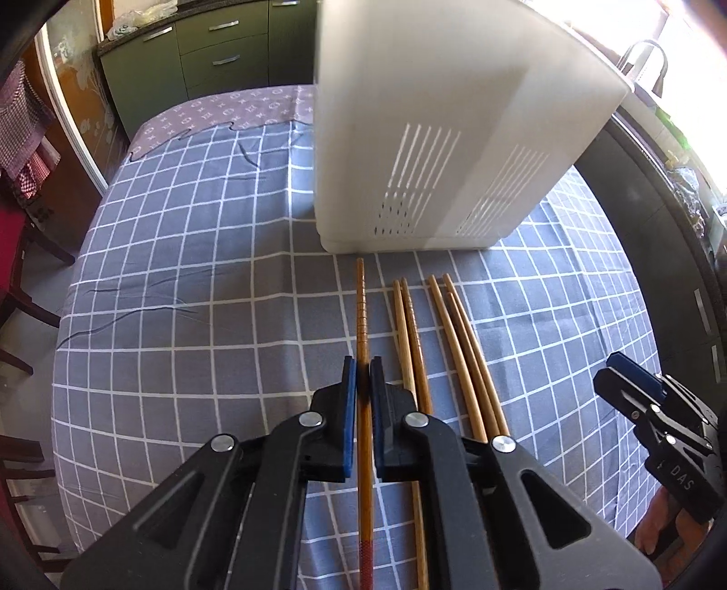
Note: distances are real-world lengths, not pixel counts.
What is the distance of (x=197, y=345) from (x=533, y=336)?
0.217m

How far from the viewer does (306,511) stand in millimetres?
110

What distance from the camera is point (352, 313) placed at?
0.158 meters

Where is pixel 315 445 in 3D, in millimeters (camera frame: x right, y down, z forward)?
(-13, 43, 72)

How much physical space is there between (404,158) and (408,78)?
1.51 inches

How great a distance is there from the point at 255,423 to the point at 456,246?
167 mm

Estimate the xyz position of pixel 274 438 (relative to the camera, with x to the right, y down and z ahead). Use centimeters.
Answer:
(-2.4, 3.9, 6.9)

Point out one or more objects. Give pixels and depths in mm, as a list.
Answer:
- white slotted utensil holder [432,136]: 94 mm
- blue-grey checked cloth [182,272]: 153 mm

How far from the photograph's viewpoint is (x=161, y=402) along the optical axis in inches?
4.72

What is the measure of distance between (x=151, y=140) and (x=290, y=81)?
156.5 centimetres

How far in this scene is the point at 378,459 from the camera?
68 mm

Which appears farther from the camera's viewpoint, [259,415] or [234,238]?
[234,238]

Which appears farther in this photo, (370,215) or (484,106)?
(370,215)

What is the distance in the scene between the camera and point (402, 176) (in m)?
0.114

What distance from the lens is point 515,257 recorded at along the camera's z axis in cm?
19.5

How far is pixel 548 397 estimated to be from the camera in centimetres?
15.2

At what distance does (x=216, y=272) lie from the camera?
0.514ft

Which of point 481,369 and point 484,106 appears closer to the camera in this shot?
point 484,106
